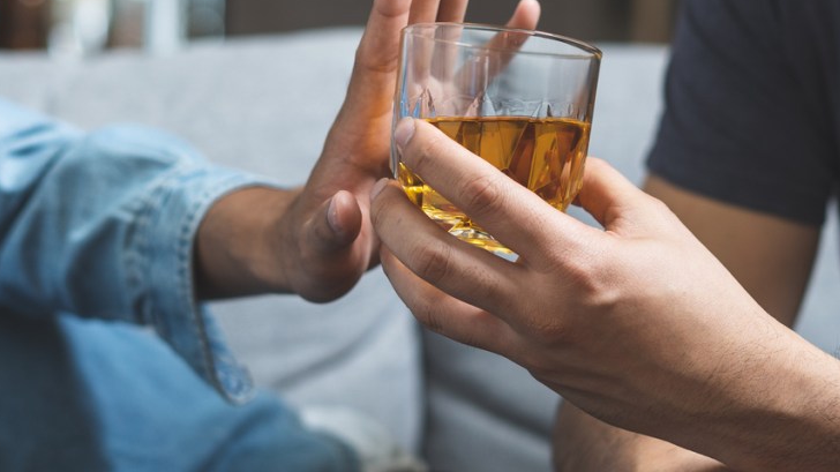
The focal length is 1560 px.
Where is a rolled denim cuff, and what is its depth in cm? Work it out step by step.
Pixel: (175, 274)
Edge pixels: (171, 174), (227, 398)
Span in the image = sqrt((227 - 171)^2 + (398 - 174)^2) = 231 px
Actual span ≈ 11.9 cm
Depth = focal length * actual span / span in the image = 1560 * 11.9 / 231 = 80.4 cm
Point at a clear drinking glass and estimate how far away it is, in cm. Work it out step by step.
Pixel: (500, 110)
Edge pixels: (403, 39), (580, 170)
Span in the image = sqrt((580 - 403)^2 + (170 - 39)^2) = 220 px
Actual span ≈ 8.9 cm
Depth = focal length * actual span / span in the image = 1560 * 8.9 / 220 = 63.1 cm
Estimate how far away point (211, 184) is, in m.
0.809
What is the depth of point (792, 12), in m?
0.901
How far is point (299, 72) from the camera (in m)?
1.165
